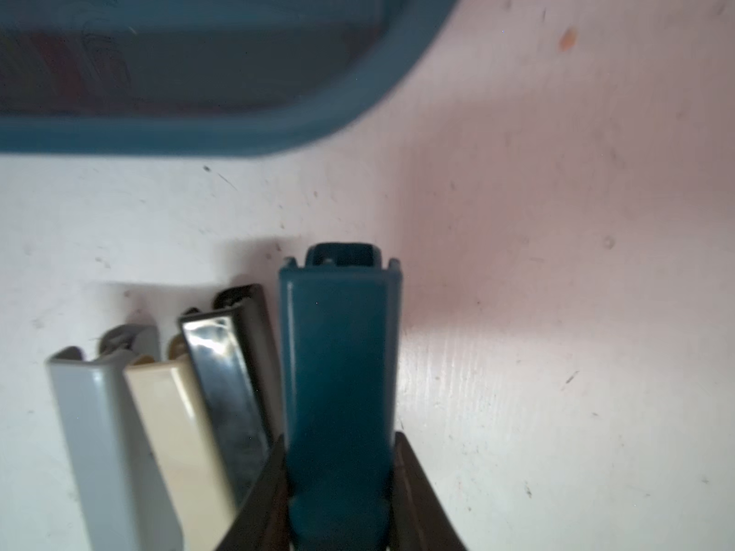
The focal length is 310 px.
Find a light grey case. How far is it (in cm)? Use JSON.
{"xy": [100, 430], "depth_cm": 12.9}
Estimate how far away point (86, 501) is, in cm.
13.8
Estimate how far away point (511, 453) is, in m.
0.152
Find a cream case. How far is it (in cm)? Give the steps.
Position in the image: (176, 430)
Edges: (156, 463), (215, 442)
Size in the image = √((215 - 156)² + (463 - 442)²) = 63 px
True size ≈ 2.7 cm
Depth = focal length · true size / size in the image = 310 · 2.7 / 63 = 13.3 cm
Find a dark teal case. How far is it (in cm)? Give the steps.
Position in the image: (338, 357)
Edges: (282, 396), (395, 396)
Size in the image = 395 - 282 = 113 px
True size ≈ 2.6 cm
Depth = focal length · true size / size in the image = 310 · 2.6 / 113 = 7.1 cm
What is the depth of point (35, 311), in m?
0.156
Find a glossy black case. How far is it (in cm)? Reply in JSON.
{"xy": [229, 381], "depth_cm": 12.1}
